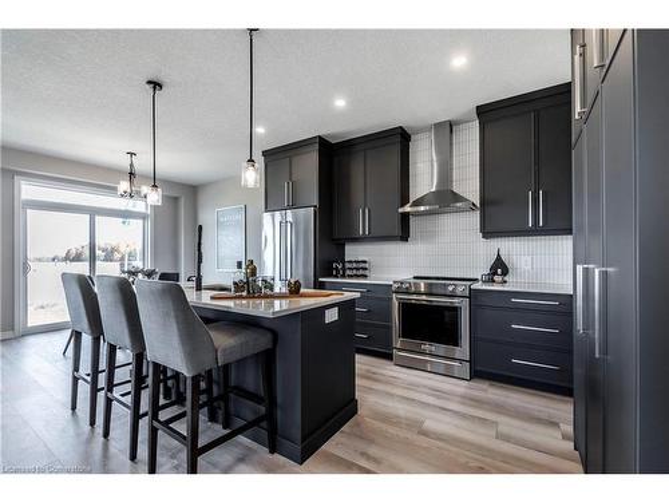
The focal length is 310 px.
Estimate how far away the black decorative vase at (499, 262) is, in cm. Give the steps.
Edges: (498, 248), (498, 275)
Real size: about 28.8 cm
Size in pixels = 275 - 248 = 27 px
Depth = focal length * real size / size in pixels = 310 * 28.8 / 27 = 330.7 cm
